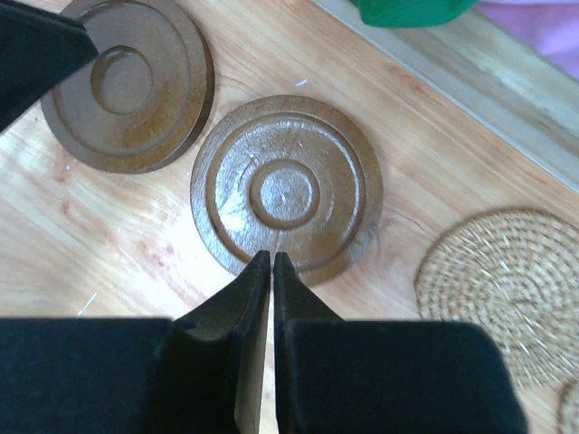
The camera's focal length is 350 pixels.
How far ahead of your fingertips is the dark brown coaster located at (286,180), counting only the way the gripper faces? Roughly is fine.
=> 6 cm
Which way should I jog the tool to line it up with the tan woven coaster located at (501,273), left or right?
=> Right
